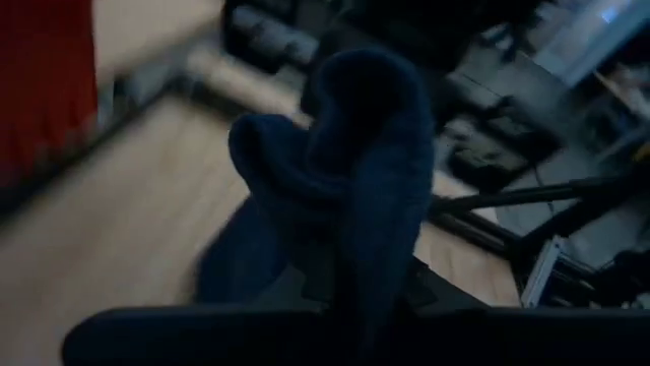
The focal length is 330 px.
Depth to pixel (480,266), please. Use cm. approximately 60.2 cm
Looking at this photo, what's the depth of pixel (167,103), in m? approximately 0.518 m
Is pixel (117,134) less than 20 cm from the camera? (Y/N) N
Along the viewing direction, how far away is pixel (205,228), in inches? approximately 16.2 in
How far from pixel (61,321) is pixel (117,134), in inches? approximately 9.7 in
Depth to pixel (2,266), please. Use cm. approximately 29.7 cm
